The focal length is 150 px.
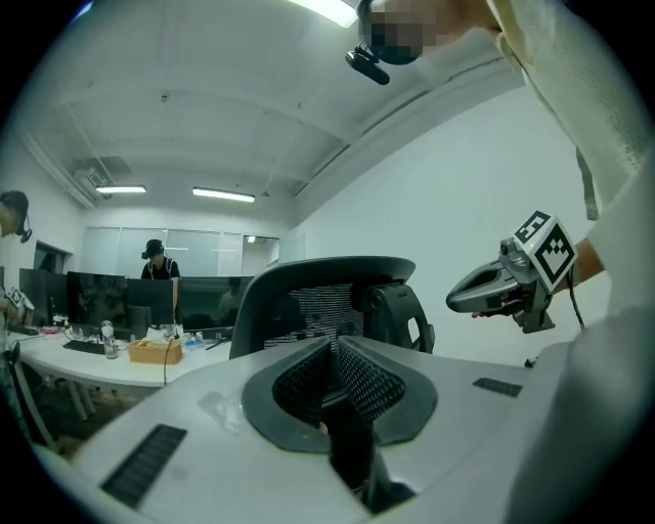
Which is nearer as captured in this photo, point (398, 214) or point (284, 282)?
point (284, 282)

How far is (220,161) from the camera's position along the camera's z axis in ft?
7.089

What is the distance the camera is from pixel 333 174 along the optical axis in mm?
2809

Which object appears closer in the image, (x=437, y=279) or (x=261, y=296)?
(x=261, y=296)

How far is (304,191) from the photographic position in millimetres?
3710

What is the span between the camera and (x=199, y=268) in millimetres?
2514

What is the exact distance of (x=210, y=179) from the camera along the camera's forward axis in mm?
2694

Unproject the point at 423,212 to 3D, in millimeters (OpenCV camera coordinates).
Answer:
(862, -452, 1274)

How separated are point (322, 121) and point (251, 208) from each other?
8.129 feet

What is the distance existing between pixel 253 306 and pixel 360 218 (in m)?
1.923

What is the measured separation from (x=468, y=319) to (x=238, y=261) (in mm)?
3705

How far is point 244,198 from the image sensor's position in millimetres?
2551

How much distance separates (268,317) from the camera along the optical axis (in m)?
0.148

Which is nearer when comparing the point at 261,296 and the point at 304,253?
the point at 261,296

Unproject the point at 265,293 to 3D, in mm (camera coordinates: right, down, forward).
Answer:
(-63, 31, 141)

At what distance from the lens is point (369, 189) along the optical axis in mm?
1799

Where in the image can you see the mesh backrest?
[322, 298]

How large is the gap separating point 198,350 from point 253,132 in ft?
9.801
